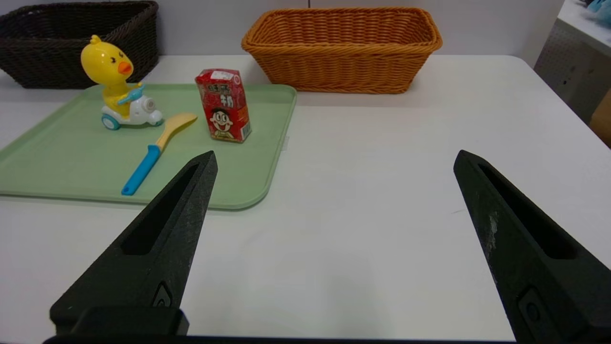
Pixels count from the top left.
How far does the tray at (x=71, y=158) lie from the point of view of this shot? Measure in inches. 16.2 in
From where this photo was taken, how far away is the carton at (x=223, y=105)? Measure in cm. 38.3 cm
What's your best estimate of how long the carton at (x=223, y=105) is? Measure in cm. 9.3 cm
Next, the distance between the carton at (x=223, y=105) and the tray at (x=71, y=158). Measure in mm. 223 mm
